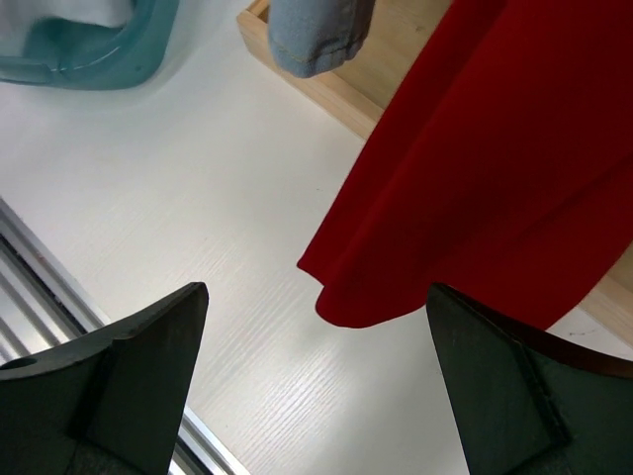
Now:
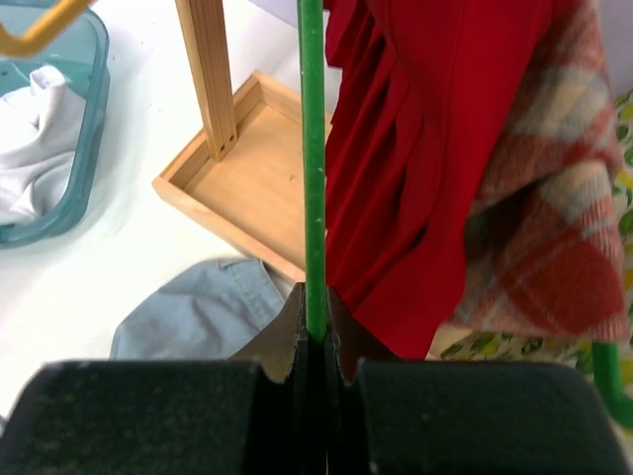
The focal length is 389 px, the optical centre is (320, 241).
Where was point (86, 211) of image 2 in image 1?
[164, 59]
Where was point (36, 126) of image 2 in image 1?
out of view
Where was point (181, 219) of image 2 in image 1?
[271, 75]
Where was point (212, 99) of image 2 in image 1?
out of view
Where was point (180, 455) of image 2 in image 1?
on the gripper
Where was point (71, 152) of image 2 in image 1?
out of view
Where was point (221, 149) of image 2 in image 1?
out of view
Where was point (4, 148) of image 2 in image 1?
out of view
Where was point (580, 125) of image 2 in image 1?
out of view
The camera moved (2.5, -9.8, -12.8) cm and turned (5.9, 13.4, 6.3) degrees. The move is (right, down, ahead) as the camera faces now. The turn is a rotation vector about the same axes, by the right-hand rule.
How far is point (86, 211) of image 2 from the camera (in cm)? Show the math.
In image 1: (164, 59)
Lens distortion: small
Without the rotation = (164, 59) rotated by (-5.9, -13.4, -6.3) degrees = (35, 109)
Shift in y = 109 - 211 = -102 px
Pixels from centre = 109 - 241 = -132 px
Depth = (focal length * move down - pixels from centre * move ahead) / shift = (389 * (-9.8) - (-132) * (-12.8)) / (-102) = (-3812.2 - 1689.6) / (-102) = -5501.8 / (-102) = 53.9 cm
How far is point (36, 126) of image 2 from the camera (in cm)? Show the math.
In image 1: out of view, so can't triangulate
Estimated depth ≈ 49.5 cm
